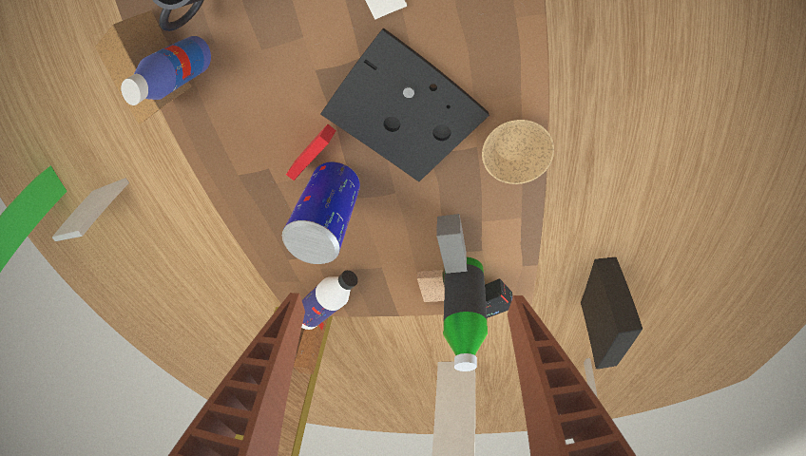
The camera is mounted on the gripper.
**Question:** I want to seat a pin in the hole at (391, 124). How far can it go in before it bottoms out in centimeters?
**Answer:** 0.9 centimetres

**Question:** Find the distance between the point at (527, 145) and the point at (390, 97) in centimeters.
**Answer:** 17.0 centimetres

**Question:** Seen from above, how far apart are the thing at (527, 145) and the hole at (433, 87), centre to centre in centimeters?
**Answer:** 11.8 centimetres

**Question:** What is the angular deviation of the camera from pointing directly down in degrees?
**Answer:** 43°

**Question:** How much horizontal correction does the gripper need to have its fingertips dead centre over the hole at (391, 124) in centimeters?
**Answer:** 6.9 centimetres

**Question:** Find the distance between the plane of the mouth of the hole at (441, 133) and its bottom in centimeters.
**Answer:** 0.7 centimetres

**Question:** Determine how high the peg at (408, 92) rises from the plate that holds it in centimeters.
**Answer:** 0.6 centimetres

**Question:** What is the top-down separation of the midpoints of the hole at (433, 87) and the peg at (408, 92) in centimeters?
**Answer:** 2.6 centimetres

